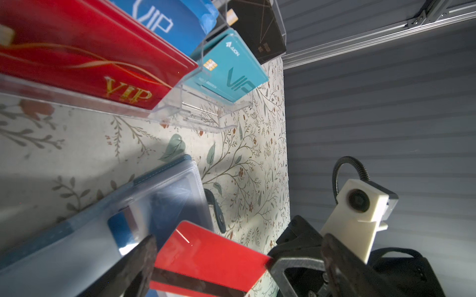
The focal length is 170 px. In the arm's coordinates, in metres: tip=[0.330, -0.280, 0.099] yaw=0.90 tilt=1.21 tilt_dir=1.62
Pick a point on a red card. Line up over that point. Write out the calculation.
Red card: at (197, 249)
Going straight down, the gripper lands at: (185, 236)
Offset right in the image ≈ 0.005 m
Offset up in the image ≈ -0.008 m
Image right, in the arm's axes = (cos(yaw), sin(yaw)) = (cos(0.90), sin(0.90)) = (0.622, 0.783)
Image up, in the arm's axes = (-sin(yaw), cos(yaw)) = (-0.783, 0.622)
Move = offset right · image right + offset up · image up = 0.005 · (0.622, 0.783) + (-0.008) · (-0.783, 0.622) = (0.009, -0.001) m
New position = tip + move = (0.330, -0.280) + (0.009, -0.001) = (0.339, -0.281) m
Distance to move = √(0.009² + (-0.001)²) = 0.009 m
Lined up before moving (within 0.02 m)? 0.009 < 0.02, so yes
